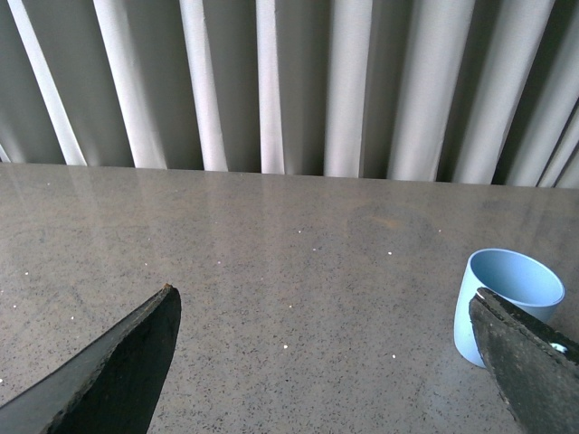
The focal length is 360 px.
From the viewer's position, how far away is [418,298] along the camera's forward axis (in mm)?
441

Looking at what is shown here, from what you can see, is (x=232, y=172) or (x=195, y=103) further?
(x=232, y=172)

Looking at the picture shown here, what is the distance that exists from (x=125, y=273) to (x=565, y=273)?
593 mm

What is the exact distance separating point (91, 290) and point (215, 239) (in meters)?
0.178

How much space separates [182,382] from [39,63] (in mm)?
639

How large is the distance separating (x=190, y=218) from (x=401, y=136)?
42.1 cm

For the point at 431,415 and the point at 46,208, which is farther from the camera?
the point at 46,208

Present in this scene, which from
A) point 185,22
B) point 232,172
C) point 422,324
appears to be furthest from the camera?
point 232,172

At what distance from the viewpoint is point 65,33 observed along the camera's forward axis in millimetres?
630

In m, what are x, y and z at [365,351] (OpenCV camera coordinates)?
(0.080, 0.135, 0.375)

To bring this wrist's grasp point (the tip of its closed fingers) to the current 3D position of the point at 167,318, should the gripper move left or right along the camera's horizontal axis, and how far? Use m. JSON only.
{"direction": "left", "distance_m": 0.040}

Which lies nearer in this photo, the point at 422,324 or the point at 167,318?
the point at 167,318

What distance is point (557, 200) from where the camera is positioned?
666 millimetres

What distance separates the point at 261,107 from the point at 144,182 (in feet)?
0.910

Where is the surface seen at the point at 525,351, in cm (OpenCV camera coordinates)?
(5.2, 2.9, 7.9)

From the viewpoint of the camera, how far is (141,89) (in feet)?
2.147

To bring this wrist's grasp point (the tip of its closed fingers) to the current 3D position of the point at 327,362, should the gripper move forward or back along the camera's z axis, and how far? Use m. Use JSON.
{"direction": "forward", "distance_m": 0.262}

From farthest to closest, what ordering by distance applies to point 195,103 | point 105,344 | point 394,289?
1. point 195,103
2. point 394,289
3. point 105,344

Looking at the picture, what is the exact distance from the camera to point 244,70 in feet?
2.145

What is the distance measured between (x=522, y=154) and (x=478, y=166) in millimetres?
87

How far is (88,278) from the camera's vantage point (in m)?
0.469

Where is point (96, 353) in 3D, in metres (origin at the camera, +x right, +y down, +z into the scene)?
(-0.038, 0.026, 0.071)

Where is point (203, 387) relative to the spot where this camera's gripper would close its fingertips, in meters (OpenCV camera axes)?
(-0.090, 0.135, 0.238)

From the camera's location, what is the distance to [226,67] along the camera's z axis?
63.6 cm

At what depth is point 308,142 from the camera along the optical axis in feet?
2.375

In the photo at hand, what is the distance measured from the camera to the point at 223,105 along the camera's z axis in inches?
26.44

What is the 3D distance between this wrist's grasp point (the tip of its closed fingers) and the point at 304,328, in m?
0.314
